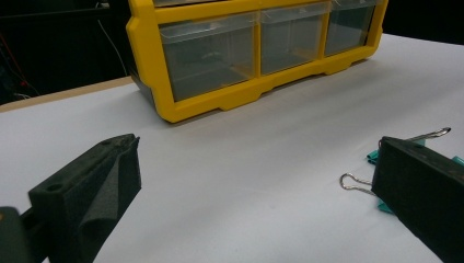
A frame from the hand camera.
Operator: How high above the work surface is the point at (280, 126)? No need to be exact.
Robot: ~0 inches
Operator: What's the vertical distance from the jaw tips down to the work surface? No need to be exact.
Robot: ~3 inches
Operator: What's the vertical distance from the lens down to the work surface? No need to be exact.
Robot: ~6 inches
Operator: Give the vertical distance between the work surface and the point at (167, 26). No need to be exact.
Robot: ~4 inches
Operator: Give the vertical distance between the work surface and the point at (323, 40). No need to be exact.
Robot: ~2 inches
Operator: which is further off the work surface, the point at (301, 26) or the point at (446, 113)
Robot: The point at (301, 26)
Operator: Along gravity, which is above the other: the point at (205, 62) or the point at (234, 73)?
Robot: The point at (205, 62)
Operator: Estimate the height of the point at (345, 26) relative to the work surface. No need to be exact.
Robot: ~3 inches
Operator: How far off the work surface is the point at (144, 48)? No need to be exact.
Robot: ~4 inches
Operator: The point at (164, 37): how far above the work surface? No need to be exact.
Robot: ~4 inches
